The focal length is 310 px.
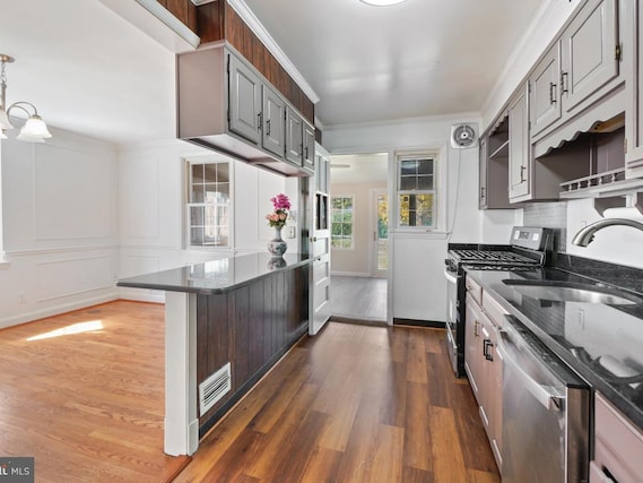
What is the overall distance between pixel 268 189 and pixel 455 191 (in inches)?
95.5

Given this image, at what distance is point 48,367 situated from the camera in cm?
275

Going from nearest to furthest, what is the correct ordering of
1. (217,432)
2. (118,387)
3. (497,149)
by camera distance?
1. (217,432)
2. (118,387)
3. (497,149)

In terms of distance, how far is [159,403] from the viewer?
87.4 inches

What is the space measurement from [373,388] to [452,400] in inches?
22.5

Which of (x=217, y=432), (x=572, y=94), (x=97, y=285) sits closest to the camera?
(x=572, y=94)

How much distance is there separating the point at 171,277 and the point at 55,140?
402 cm

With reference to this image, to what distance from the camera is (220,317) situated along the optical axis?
203cm

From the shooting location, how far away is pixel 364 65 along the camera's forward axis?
2646 millimetres

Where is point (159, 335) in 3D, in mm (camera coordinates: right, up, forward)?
(-1872, -1086, 3586)

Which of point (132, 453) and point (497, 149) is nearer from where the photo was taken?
point (132, 453)

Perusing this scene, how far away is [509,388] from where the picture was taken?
128 centimetres

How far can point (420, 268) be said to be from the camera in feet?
13.0

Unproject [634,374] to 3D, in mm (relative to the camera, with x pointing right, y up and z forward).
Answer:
(725, -309, 733)

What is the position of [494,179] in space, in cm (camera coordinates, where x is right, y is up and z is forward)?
(175, 63, 319)

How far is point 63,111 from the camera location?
367cm

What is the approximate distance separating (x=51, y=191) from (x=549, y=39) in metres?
5.66

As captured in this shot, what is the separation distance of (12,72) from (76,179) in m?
2.11

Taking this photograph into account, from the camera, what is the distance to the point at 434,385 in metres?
2.50

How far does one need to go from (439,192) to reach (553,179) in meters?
1.96

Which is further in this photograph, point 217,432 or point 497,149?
point 497,149

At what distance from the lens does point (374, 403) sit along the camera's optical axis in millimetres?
2241

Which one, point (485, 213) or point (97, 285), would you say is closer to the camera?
point (485, 213)
